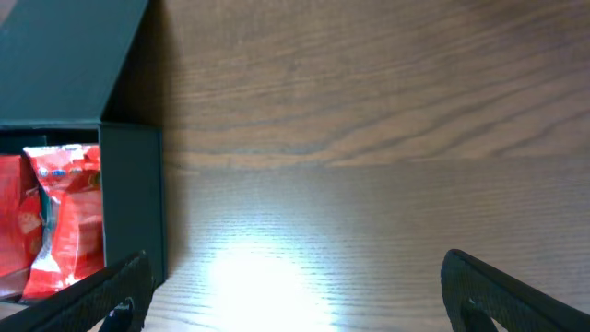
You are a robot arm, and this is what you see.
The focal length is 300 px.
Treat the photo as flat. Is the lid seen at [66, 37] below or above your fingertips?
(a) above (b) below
a
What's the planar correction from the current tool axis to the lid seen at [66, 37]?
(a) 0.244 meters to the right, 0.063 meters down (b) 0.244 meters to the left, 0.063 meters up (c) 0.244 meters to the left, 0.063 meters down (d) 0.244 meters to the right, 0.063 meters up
b
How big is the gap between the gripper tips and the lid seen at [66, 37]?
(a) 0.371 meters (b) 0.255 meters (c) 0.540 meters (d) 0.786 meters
a
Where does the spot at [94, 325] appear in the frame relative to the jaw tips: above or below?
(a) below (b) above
a
